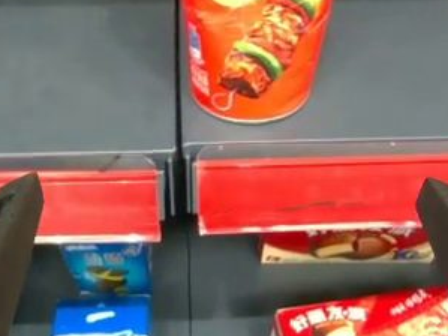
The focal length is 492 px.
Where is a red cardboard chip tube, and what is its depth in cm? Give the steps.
Location: (255, 20)
Edges: (185, 30), (325, 30)
Size in the image = 325 - 185 = 140 px
True size ≈ 6.7 cm
Distance from the camera = focal length × true size / size in the image = 492 × 6.7 / 140 = 23.5 cm
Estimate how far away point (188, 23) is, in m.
0.23
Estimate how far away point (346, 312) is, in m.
0.52
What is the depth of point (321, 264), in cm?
68.6
